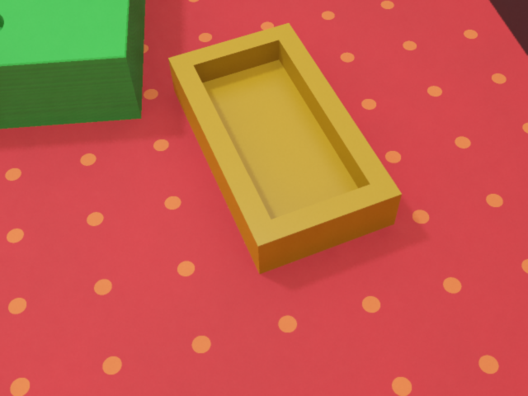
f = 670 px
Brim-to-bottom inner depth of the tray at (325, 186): 1.1 centimetres
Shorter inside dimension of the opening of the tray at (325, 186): 3.7 centimetres
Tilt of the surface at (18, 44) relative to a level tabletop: 0 degrees
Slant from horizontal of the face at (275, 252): 90 degrees
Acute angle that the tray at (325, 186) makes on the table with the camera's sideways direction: 68 degrees
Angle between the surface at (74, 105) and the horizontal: 90 degrees
